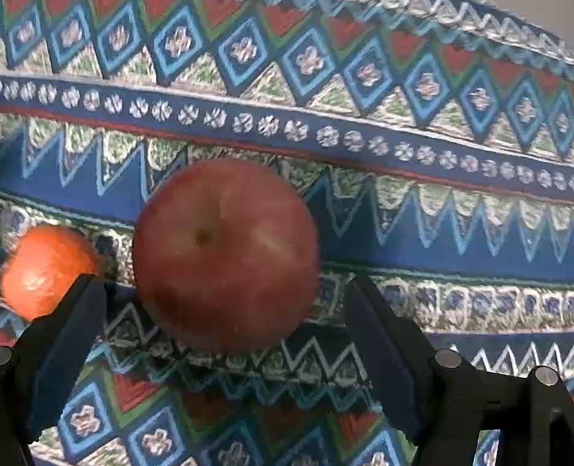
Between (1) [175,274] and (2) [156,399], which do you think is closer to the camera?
(1) [175,274]

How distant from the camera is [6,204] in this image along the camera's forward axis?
162 millimetres

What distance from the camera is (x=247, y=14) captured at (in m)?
0.18

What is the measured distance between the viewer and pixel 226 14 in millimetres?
181

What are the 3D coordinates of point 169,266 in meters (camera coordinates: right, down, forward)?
(-0.039, 0.011, 0.121)

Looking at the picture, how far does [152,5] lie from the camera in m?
0.18

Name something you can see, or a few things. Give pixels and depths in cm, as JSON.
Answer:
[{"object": "patterned tablecloth", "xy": [364, 82], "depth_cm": 19.4}, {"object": "large red apple", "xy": [227, 255], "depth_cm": 11.8}]

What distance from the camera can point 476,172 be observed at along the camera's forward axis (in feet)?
0.64

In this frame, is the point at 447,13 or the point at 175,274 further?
the point at 447,13

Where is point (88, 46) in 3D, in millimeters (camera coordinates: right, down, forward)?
(-113, -107, 177)

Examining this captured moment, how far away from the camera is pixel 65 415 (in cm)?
14.7

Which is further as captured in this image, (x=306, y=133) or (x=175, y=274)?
(x=306, y=133)

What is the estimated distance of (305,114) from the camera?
190mm

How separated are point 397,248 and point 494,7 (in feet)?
0.59

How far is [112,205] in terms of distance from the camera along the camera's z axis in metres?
0.17

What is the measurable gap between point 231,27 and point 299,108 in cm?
5.9

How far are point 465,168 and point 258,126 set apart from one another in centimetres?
11.9

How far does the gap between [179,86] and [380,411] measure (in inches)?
7.76
